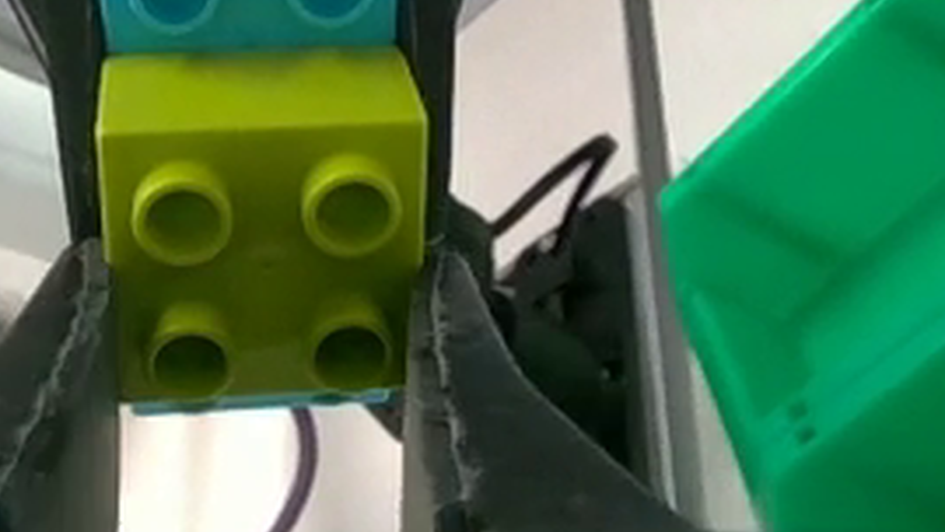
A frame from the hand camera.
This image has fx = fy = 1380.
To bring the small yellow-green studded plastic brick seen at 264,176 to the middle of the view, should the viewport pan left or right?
left
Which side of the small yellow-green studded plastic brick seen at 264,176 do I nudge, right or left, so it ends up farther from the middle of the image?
right
